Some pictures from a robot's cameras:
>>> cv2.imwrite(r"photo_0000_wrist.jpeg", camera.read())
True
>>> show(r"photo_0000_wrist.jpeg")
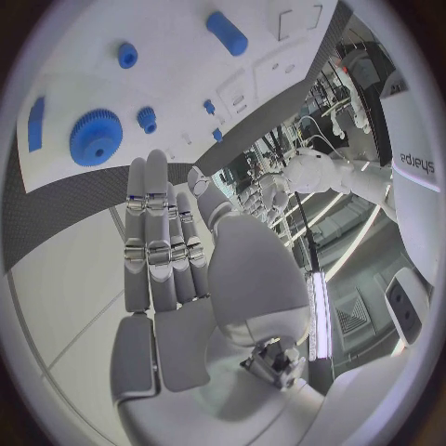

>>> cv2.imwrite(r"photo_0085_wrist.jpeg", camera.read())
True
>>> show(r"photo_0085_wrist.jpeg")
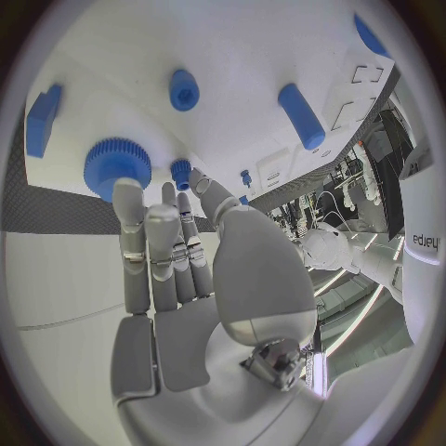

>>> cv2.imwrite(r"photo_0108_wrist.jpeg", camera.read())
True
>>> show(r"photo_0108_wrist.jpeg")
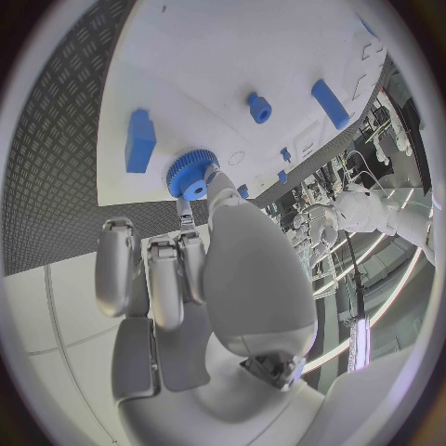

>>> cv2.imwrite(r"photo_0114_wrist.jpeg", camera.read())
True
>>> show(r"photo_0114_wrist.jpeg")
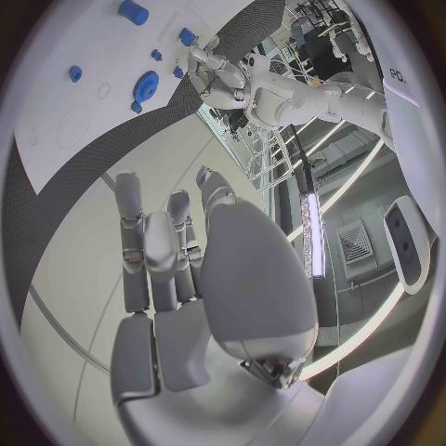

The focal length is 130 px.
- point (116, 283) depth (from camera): 88.9 cm
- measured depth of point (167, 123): 46.5 cm
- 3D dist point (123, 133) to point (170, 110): 22.9 cm
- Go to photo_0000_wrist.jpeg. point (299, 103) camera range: 37.0 cm
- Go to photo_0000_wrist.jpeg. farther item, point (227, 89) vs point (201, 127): Point (201, 127)
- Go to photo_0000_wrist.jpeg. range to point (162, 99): 11.1 cm
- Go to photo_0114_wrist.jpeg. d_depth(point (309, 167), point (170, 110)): 22.3 cm
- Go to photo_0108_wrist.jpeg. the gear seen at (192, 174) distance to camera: 11.0 cm
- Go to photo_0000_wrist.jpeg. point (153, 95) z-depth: 9.7 cm
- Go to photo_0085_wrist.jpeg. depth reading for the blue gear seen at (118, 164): 7.5 cm
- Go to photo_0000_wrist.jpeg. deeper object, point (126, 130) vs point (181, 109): Point (181, 109)
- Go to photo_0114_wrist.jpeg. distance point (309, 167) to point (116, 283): 167.9 cm
